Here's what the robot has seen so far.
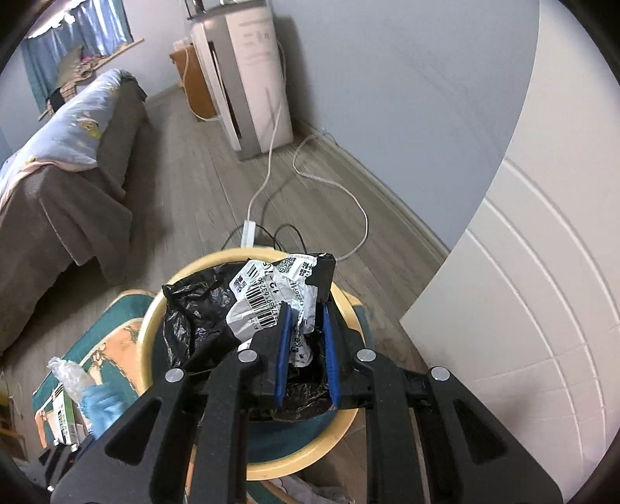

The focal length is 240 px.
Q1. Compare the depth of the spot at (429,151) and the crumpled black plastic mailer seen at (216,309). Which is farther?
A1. The spot at (429,151), it's more distant.

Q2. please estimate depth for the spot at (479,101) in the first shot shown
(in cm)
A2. About 22.4 cm.

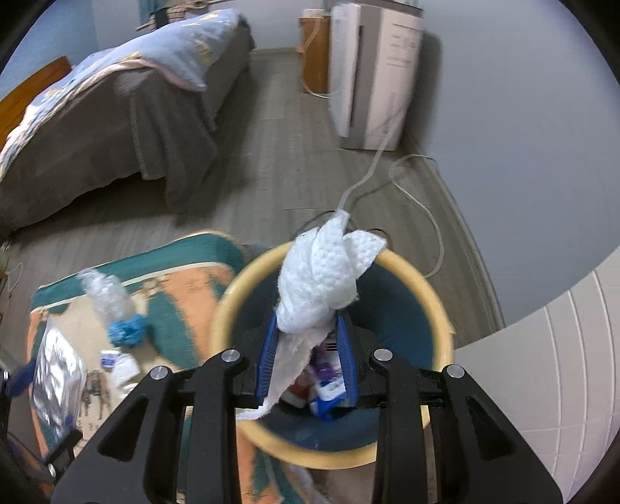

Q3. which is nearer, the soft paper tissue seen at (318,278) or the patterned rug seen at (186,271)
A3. The soft paper tissue is the nearer one.

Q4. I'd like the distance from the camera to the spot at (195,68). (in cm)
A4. I'd say 48.5 cm.

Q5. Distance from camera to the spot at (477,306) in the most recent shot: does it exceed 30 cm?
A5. Yes.

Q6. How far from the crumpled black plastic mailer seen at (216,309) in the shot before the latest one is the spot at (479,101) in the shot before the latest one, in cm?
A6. I get 41.0 cm.

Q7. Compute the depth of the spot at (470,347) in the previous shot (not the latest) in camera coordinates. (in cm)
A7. Around 25.1 cm.

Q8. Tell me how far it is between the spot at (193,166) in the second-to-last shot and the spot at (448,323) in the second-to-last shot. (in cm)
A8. 101.3 cm or so.

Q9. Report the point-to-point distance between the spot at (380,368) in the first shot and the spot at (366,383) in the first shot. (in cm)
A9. 0.7 cm

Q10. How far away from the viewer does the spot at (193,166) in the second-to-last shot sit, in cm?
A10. That's 87.9 cm.

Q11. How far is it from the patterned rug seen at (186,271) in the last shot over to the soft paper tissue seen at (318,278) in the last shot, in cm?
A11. Somewhere around 25.4 cm.

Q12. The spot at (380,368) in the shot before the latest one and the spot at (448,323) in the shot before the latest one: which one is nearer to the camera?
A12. The closer one is the spot at (380,368) in the shot before the latest one.

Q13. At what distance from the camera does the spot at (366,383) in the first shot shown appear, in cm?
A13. Around 6.8 cm.

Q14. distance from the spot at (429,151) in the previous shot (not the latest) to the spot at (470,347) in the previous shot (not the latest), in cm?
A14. Just about 34.9 cm.

